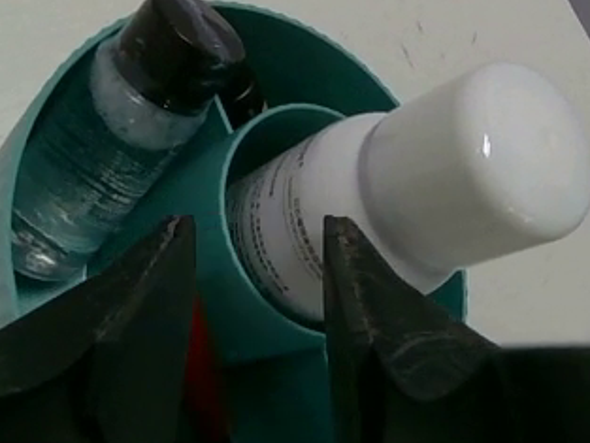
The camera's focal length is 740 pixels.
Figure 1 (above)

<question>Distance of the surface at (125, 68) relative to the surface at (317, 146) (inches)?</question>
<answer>~2.2 inches</answer>
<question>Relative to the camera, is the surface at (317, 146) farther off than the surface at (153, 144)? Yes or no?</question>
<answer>no</answer>
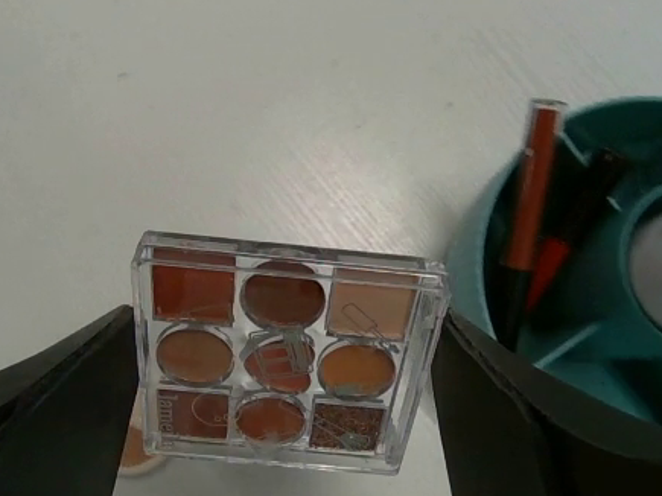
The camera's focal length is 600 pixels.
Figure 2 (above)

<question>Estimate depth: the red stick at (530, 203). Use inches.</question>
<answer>Estimated at 9.2 inches.</answer>
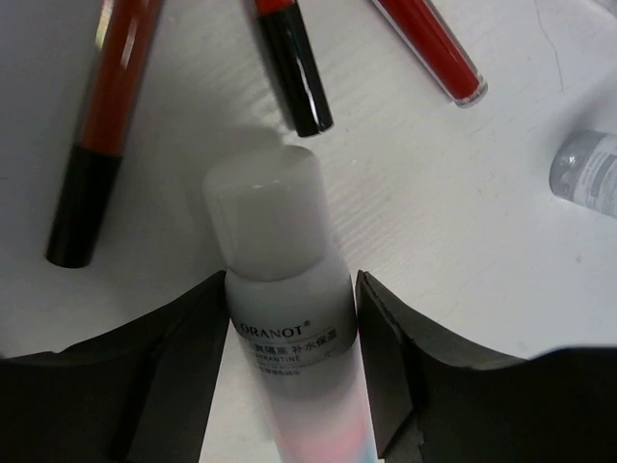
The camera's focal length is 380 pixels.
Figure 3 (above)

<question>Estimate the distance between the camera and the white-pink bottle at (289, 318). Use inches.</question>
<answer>I'd say 4.7 inches.</answer>
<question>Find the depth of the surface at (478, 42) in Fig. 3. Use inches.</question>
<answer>Maybe 5.6 inches.</answer>
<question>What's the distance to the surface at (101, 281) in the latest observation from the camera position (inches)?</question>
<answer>Maybe 5.2 inches.</answer>
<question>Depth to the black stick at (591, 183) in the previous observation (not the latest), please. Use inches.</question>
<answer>Approximately 9.2 inches.</answer>
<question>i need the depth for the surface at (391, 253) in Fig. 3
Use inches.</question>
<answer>Estimated at 6.8 inches.</answer>
